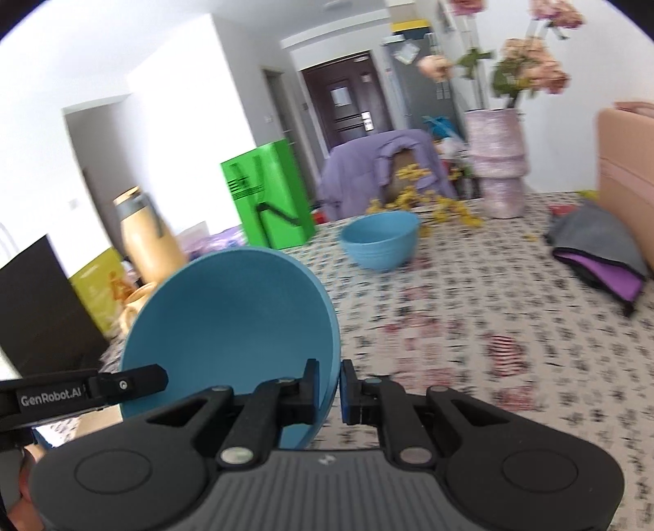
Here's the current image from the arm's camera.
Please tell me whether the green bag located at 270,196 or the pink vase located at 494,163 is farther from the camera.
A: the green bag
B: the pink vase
A: the green bag
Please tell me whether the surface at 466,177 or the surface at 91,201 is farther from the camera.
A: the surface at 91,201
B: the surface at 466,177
A: the surface at 91,201
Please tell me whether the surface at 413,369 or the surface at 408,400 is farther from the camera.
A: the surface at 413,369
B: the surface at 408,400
A: the surface at 413,369
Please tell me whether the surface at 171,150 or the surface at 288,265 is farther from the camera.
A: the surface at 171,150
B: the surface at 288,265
A: the surface at 171,150
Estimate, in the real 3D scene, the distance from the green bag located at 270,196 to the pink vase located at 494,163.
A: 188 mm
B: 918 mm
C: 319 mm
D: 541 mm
D: 541 mm
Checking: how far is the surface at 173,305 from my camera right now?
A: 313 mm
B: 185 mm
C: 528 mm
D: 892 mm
B: 185 mm
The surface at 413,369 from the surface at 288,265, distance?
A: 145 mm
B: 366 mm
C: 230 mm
C: 230 mm
